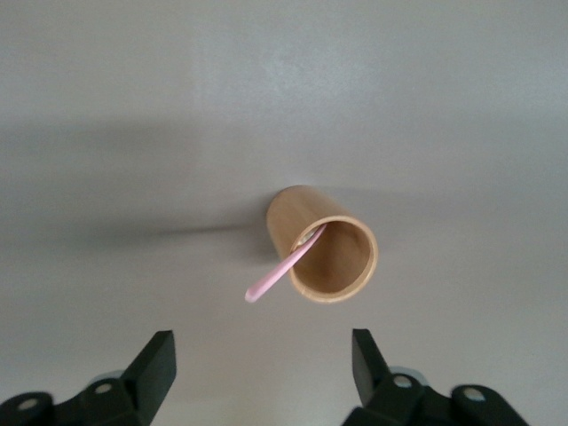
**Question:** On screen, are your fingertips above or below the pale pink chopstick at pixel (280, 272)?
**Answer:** below

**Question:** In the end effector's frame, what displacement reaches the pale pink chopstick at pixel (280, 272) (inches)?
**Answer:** right: 0.3 in, up: 0.4 in, forward: 3.1 in

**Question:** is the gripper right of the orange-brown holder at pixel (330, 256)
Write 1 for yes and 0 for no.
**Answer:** 0

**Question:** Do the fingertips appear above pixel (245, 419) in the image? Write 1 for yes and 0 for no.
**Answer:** 1

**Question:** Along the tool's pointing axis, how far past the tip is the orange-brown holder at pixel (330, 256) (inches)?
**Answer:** 7.8 in

